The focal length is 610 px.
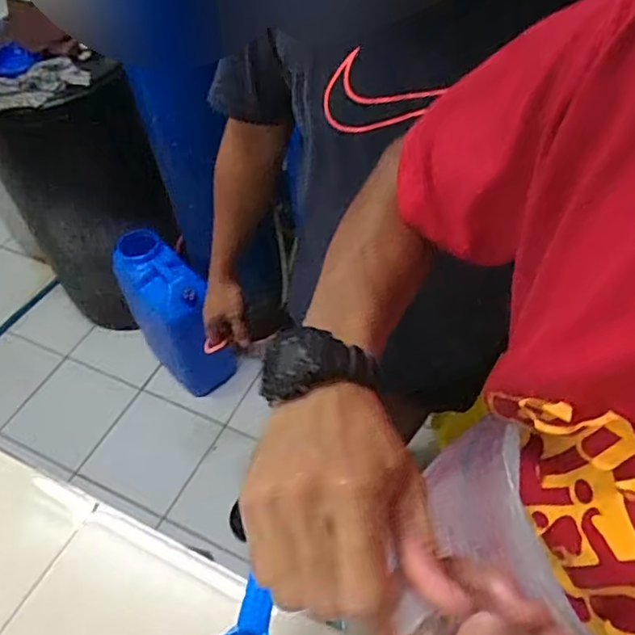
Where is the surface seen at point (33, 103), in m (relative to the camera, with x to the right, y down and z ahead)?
(-0.660, -0.497, 1.407)

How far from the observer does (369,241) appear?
415 millimetres

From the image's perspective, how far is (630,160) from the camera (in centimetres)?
27.7

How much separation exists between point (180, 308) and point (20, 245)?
103.4 centimetres

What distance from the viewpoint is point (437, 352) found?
90.4cm

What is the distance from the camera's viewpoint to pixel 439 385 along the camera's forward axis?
1005 mm

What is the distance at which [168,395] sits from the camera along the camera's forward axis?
1.845 metres

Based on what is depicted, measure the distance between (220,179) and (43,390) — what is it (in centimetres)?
123.8

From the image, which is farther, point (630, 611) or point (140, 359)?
point (140, 359)

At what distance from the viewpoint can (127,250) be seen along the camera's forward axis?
5.377 feet

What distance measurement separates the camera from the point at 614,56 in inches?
10.64

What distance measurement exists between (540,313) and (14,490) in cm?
91.6

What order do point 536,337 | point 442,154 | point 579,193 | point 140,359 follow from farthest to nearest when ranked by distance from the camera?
point 140,359 → point 442,154 → point 536,337 → point 579,193

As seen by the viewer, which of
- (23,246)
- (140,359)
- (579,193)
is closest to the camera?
(579,193)

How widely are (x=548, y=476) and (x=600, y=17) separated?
0.273m

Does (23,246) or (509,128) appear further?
(23,246)

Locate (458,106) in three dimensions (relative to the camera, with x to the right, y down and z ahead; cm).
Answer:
(9.2, -13.8, 39.6)

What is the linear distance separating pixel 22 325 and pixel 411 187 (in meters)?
1.938

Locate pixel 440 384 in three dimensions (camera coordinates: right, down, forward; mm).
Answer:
(203, 110, 998)

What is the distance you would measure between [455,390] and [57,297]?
61.61 inches

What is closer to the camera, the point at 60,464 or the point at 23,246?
the point at 60,464

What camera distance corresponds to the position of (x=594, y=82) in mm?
282

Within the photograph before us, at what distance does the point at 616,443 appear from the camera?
322mm
